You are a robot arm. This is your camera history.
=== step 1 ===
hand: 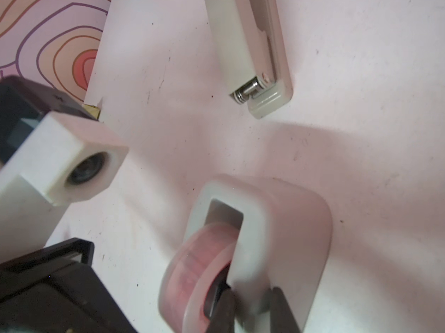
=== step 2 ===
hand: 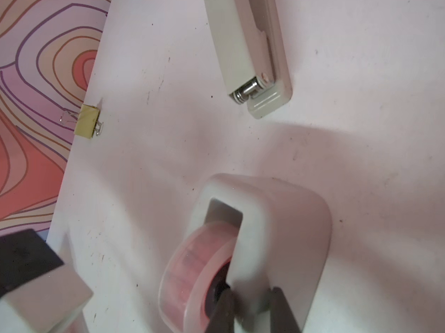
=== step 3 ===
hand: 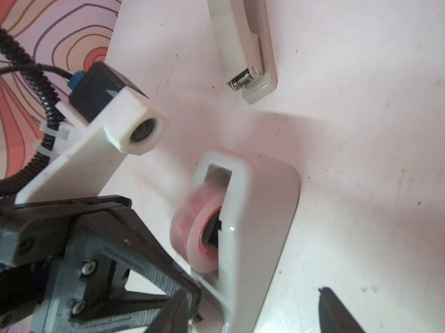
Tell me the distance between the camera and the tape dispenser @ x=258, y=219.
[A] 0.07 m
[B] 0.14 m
B
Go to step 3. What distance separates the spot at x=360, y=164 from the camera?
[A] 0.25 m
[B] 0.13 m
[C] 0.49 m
B
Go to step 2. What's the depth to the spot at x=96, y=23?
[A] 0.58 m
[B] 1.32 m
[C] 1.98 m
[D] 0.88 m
A
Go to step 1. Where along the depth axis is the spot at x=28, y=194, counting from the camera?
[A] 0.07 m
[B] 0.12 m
B
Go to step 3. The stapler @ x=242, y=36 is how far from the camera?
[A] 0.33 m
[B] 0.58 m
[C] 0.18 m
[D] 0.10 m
C
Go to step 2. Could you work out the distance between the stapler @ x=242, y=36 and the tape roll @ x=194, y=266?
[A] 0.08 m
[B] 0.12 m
B
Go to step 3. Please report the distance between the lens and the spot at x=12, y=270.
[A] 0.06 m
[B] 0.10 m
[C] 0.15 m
C
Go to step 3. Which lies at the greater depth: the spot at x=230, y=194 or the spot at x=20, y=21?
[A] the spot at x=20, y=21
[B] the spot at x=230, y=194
A
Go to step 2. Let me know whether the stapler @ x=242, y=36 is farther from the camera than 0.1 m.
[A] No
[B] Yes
B
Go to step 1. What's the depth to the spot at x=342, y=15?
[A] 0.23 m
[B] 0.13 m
B
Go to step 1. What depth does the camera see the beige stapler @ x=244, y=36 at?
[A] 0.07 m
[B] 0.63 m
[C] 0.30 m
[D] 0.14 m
D
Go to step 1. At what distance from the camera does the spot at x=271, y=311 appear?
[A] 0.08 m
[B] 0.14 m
A
